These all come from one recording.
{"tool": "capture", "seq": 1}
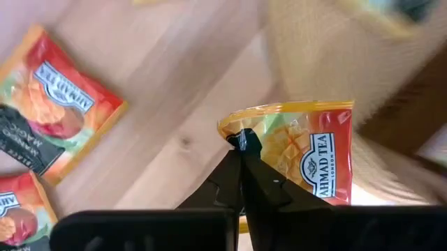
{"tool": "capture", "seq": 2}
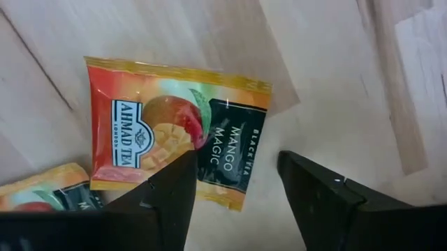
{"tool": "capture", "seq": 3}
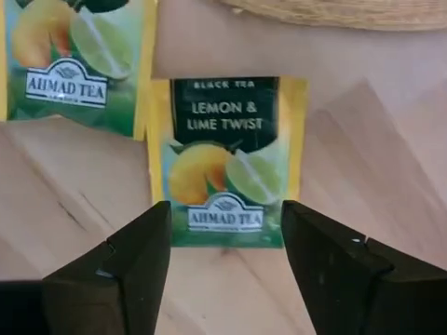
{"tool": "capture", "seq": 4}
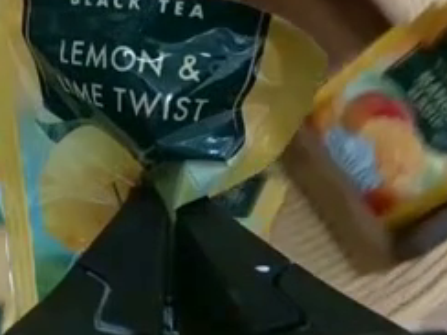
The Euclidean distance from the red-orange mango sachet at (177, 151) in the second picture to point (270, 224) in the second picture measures 6.2 centimeters.
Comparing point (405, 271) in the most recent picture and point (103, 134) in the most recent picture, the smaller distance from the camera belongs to point (103, 134) in the most recent picture.
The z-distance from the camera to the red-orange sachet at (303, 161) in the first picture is 11.1 centimeters.
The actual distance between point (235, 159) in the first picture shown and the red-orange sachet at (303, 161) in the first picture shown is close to 3.8 centimeters.
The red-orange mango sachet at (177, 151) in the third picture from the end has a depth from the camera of 10.1 centimeters.
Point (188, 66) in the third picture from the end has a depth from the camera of 9.0 centimeters.
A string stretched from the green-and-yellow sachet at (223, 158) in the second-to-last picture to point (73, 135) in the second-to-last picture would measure 6.6 centimeters.
